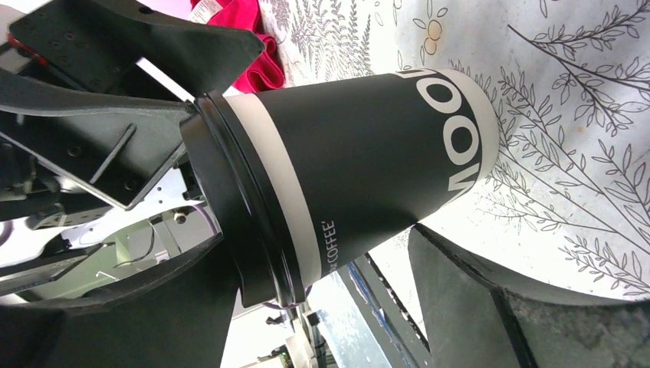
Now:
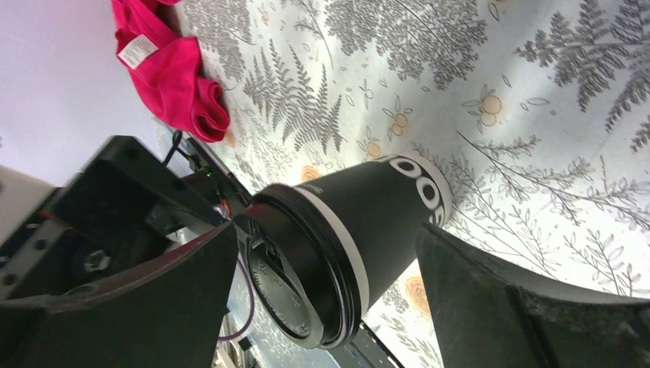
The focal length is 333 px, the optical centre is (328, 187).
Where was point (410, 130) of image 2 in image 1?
[445, 42]
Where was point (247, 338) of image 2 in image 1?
[315, 314]
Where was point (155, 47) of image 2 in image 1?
[220, 7]
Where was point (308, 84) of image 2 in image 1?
[339, 12]
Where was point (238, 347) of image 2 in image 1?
[307, 322]
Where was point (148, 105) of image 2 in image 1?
hidden
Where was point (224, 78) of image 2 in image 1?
[277, 30]
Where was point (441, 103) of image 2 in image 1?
out of view
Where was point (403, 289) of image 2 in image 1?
hidden
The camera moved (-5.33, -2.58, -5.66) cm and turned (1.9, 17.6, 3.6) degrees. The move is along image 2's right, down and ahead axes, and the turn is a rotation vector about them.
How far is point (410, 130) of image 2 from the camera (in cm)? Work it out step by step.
Match in image 1: (445, 42)
Lens distortion: small
With the camera's turn undone = (445, 42) rotated by (-1.9, -17.6, -3.6) degrees = (329, 59)
Disparity in x = 329 - 410 = -81 px
Pixels from centre = 329 - 328 = 1 px
Depth = (focal length * move right - pixels from centre * move ahead) / disparity = (333 * (-5.33) - 1 * (-5.66)) / (-81) = (-1774.89 - (-5.66)) / (-81) = -1769.23 / (-81) = 21.8 cm
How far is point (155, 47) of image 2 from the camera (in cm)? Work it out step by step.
Match in image 1: (220, 7)
Lens distortion: small
With the camera's turn undone = (220, 7) rotated by (-1.9, -17.6, -3.6) degrees = (80, 3)
Disparity in x = 80 - 155 = -75 px
Pixels from centre = 80 - 328 = -248 px
Depth = (focal length * move right - pixels from centre * move ahead) / disparity = (333 * (-5.33) - (-248) * (-5.66)) / (-75) = (-1774.89 - 1403.68) / (-75) = -3178.57 / (-75) = 42.4 cm
